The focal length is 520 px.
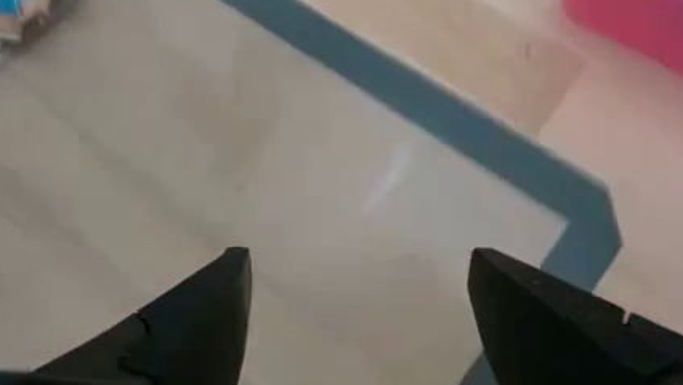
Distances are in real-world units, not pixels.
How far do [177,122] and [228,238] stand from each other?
74mm

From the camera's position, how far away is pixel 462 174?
268 mm

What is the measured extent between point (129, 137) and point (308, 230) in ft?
0.394

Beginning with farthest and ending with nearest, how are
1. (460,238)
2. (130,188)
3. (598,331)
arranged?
(130,188) → (460,238) → (598,331)

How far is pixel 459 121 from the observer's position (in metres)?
0.273

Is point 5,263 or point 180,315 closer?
point 180,315

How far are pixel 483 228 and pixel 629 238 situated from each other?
67 mm

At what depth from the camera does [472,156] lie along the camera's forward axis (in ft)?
0.883

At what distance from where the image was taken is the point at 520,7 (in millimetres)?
279

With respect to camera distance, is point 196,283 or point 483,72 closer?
point 196,283

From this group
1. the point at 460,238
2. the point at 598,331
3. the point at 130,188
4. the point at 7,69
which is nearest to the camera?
the point at 598,331

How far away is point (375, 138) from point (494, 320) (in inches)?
7.38

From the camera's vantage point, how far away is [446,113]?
0.274m

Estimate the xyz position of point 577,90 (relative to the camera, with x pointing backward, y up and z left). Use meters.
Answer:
(-0.268, 0.052, -0.120)

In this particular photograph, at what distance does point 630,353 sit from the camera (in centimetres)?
6.6

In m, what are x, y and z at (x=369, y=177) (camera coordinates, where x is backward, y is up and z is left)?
(-0.273, 0.008, -0.014)

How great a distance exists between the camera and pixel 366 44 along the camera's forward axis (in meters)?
0.286

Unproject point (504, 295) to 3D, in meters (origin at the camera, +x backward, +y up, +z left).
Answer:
(-0.092, -0.018, -0.028)

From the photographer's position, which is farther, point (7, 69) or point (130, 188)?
point (7, 69)

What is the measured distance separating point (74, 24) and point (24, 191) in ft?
0.353

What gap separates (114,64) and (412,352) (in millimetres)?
236

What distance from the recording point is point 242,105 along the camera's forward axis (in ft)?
0.948

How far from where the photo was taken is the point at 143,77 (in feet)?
0.982
